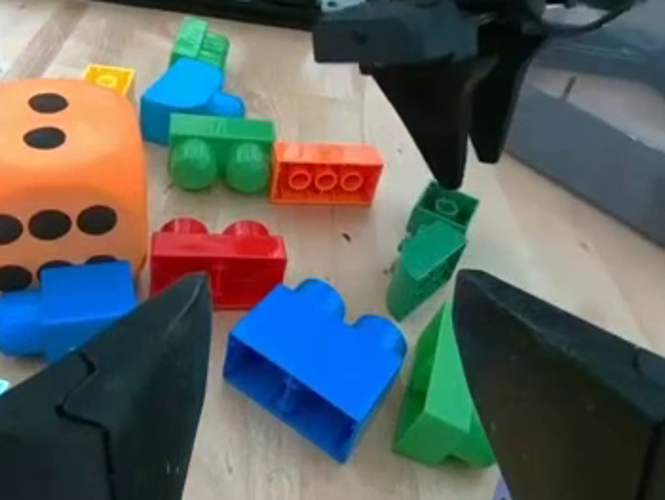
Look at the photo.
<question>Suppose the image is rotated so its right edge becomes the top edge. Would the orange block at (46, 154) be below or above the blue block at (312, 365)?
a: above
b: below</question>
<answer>b</answer>
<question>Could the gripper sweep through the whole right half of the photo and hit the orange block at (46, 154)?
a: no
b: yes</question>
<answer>a</answer>
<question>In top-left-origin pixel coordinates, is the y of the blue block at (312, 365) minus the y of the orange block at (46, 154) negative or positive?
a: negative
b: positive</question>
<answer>b</answer>
